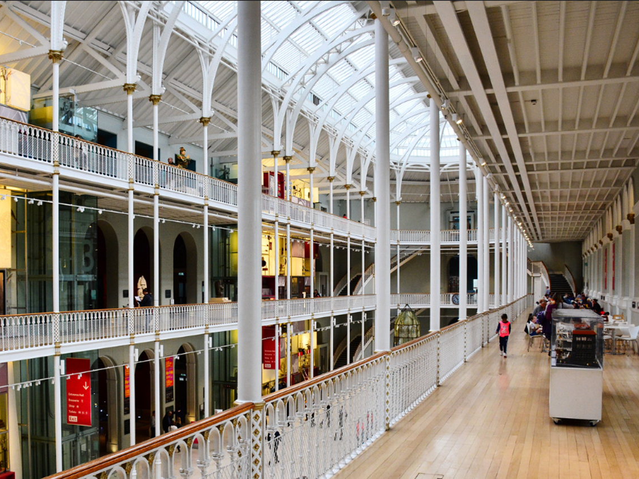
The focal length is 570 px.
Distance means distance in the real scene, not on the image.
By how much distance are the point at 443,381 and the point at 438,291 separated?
1950 millimetres

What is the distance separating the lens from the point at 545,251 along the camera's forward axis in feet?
178

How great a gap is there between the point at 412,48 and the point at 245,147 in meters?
4.47

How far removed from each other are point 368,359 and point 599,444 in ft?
10.1

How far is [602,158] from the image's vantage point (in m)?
16.0

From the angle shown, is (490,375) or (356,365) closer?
(356,365)

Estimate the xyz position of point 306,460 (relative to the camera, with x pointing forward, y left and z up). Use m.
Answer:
(5.61, 0.13, -2.19)

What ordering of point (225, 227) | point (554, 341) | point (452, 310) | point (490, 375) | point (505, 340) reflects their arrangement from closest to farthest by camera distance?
point (554, 341) → point (490, 375) → point (505, 340) → point (225, 227) → point (452, 310)

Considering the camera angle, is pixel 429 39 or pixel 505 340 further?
pixel 505 340

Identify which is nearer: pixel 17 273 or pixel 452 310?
pixel 17 273

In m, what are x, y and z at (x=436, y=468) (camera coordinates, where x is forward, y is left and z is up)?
(6.16, -1.28, -2.49)

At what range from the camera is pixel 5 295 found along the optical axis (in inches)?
616

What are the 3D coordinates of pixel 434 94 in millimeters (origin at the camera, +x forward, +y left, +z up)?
(10584, -2151, 2709)

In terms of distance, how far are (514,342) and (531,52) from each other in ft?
40.5

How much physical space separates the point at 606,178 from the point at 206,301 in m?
14.5

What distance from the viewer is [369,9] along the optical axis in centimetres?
1885

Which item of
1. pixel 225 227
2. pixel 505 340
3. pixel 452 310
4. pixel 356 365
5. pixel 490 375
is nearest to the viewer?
pixel 356 365

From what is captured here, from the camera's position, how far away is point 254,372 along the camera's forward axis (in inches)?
195

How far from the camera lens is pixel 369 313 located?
38.9 metres

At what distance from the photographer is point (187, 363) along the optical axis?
2365 cm

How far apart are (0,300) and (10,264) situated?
1048 mm

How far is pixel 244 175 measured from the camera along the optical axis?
16.1 ft

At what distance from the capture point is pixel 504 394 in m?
10.4
